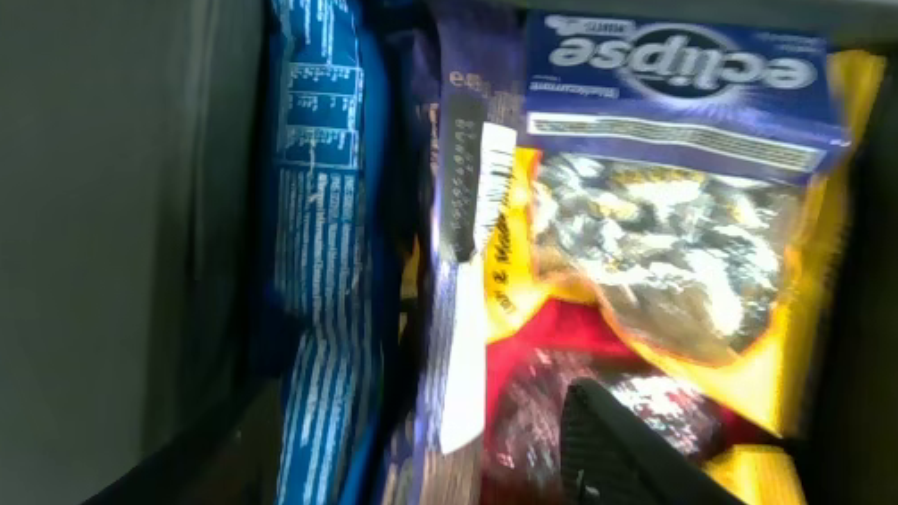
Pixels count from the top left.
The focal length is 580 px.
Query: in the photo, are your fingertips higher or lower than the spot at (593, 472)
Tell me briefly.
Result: In the photo, the fingertips appear higher than the spot at (593, 472).
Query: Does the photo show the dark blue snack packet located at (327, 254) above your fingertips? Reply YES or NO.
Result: YES.
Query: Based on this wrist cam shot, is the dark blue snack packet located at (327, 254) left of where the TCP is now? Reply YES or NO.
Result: YES.
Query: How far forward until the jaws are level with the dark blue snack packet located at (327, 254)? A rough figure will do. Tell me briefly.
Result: 5 centimetres.
